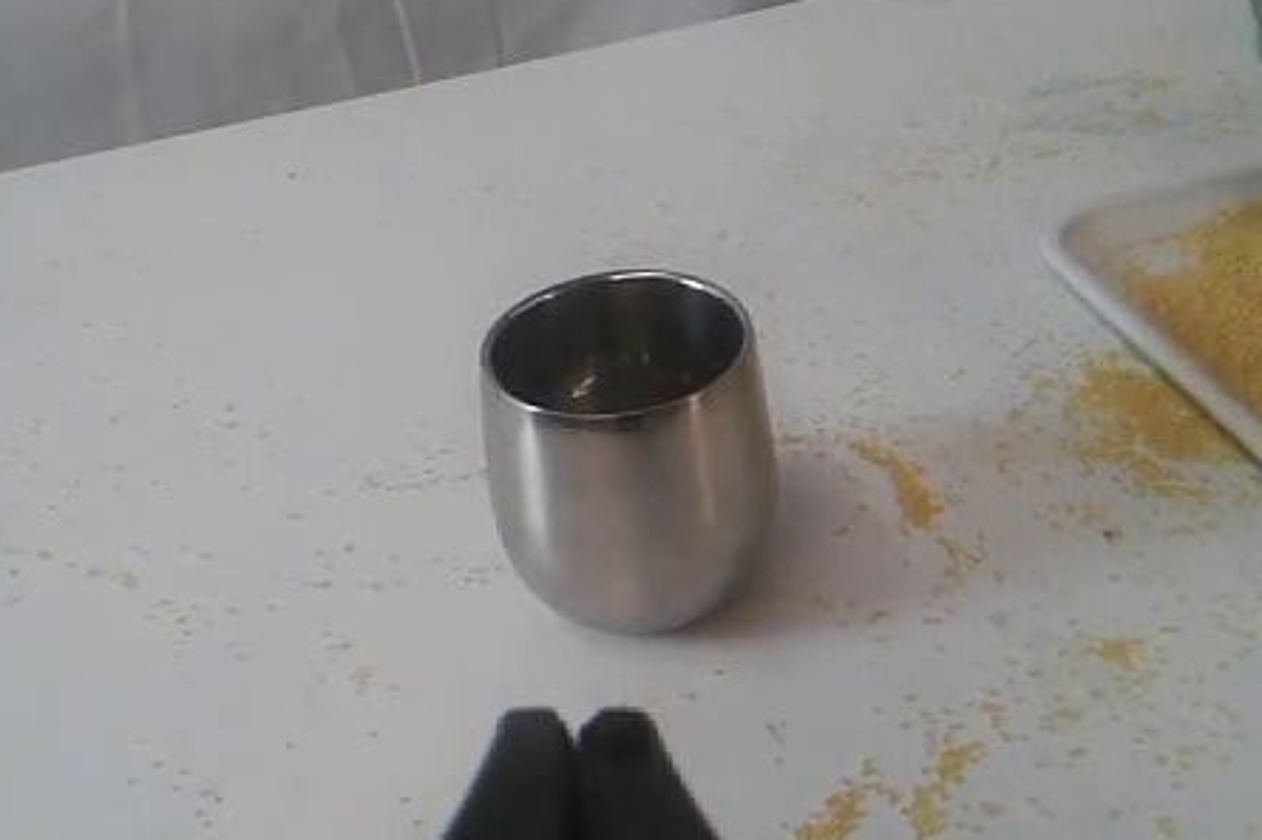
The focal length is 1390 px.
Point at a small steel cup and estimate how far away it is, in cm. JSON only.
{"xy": [631, 461], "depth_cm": 31.0}
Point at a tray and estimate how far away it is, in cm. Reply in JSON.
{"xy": [1084, 248], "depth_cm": 48.1}
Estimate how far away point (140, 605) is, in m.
0.391
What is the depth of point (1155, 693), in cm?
31.8
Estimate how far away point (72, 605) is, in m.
0.395
